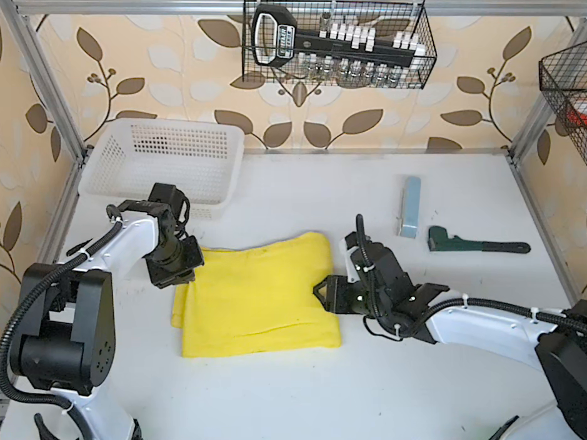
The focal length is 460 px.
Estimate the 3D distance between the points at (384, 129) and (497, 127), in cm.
29.7
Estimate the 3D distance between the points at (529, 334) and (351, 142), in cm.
80.9
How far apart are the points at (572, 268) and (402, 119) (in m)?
0.525
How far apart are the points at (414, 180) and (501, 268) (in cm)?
27.2
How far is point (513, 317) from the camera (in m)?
0.535
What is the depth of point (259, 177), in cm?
122.9
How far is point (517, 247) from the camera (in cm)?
102.5
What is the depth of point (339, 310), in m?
0.806
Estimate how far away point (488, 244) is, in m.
1.071
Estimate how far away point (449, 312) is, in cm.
60.9
